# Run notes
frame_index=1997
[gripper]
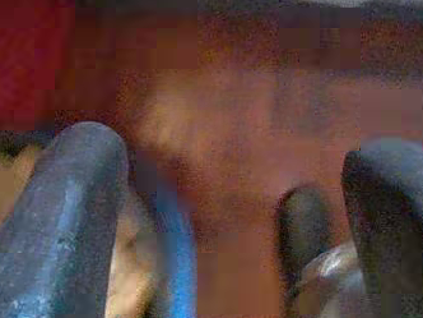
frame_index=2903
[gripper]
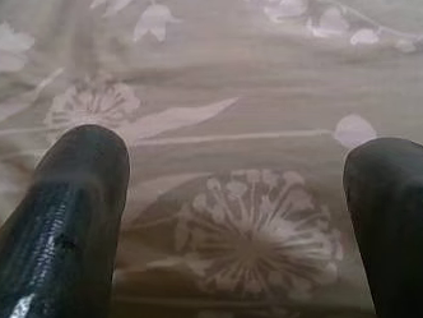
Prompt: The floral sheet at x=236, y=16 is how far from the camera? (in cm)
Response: 32.1

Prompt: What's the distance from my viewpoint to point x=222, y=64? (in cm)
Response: 30.7

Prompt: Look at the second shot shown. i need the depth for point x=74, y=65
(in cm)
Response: 31.7

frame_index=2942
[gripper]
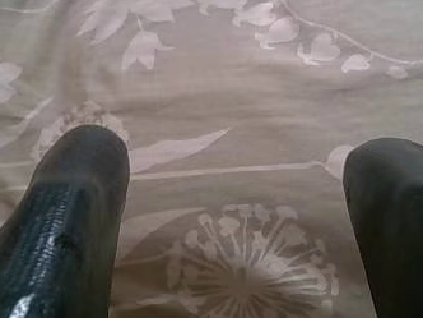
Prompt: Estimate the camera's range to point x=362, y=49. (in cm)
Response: 30.3

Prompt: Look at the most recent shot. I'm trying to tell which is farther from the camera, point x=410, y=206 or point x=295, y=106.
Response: point x=295, y=106

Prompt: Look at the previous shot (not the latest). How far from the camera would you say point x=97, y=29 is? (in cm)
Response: 32.7

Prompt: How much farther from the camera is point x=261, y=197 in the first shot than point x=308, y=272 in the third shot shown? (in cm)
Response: 43.4

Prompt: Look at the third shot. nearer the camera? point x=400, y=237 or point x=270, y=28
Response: point x=400, y=237

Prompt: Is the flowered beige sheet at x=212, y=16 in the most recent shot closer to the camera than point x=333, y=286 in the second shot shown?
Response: No

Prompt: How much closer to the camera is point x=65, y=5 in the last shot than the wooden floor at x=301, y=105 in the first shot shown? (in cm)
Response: 35.5

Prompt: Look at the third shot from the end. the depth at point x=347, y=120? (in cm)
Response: 68.9

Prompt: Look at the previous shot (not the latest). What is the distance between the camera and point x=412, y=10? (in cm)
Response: 30.8

